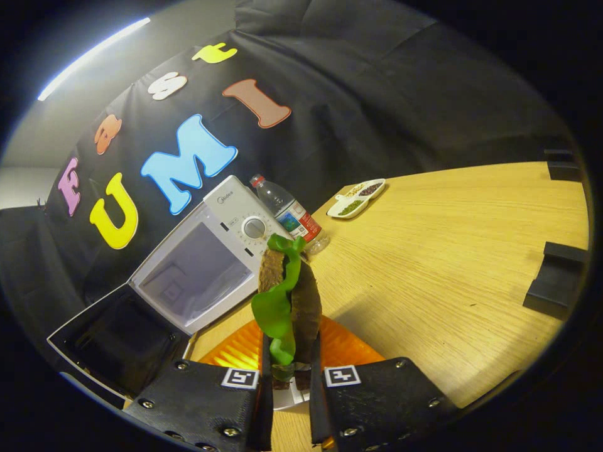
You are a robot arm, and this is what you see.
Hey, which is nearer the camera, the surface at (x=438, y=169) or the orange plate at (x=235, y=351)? the orange plate at (x=235, y=351)
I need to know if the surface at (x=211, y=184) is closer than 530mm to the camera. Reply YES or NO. NO
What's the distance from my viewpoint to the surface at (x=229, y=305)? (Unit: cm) approximately 43.6cm
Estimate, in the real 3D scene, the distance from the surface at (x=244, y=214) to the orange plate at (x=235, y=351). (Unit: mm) approximately 322mm
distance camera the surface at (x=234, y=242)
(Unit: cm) approximately 38.1cm
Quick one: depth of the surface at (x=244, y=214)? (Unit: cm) approximately 37.9cm
